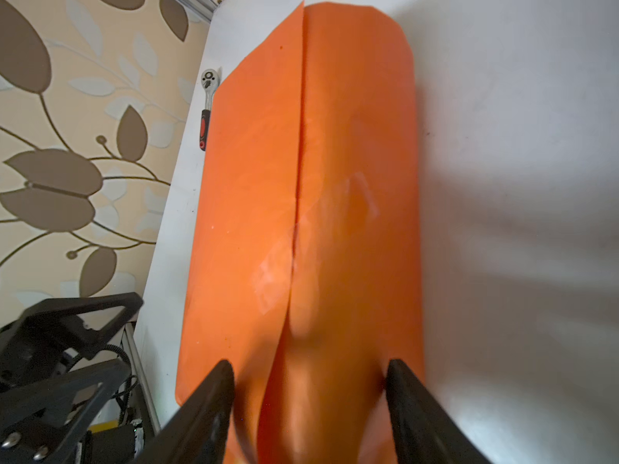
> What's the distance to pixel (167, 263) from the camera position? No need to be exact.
The estimated depth of pixel (167, 263) from the camera is 19 in.
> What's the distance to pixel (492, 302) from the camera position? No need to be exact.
The estimated depth of pixel (492, 302) from the camera is 5 in.
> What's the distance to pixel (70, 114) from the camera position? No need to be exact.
The estimated depth of pixel (70, 114) from the camera is 20 in.
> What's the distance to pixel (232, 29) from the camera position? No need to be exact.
The estimated depth of pixel (232, 29) from the camera is 18 in.
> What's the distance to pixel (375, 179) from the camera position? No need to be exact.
The estimated depth of pixel (375, 179) from the camera is 4 in.
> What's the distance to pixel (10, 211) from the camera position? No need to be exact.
The estimated depth of pixel (10, 211) from the camera is 19 in.
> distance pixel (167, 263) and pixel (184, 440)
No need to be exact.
Taking depth into account, pixel (167, 263) and pixel (184, 440) are 19 in apart.
